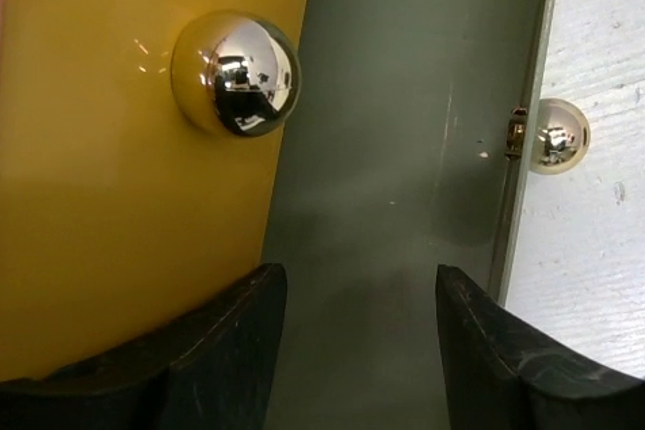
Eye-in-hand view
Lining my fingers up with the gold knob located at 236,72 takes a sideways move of 1.9 cm to the left.
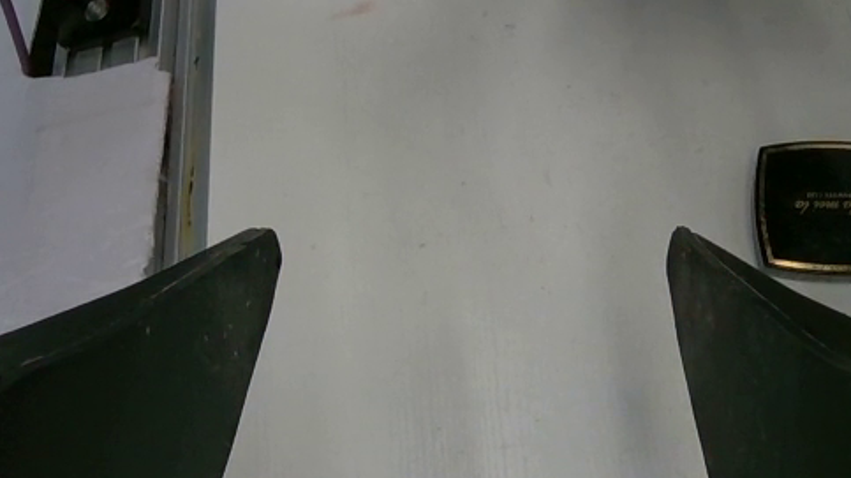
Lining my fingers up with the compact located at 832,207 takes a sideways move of 16.2 cm to the right.
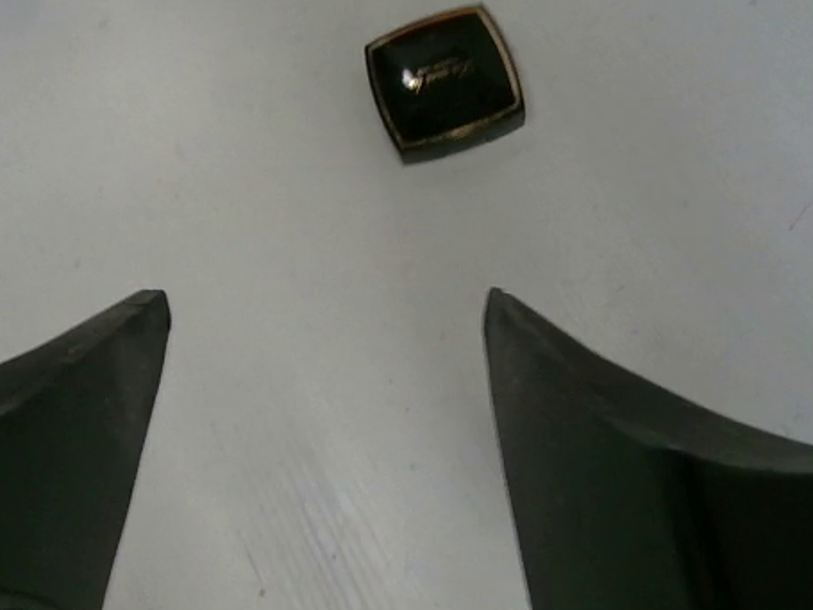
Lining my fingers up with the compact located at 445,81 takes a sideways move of 4.8 cm to the right.
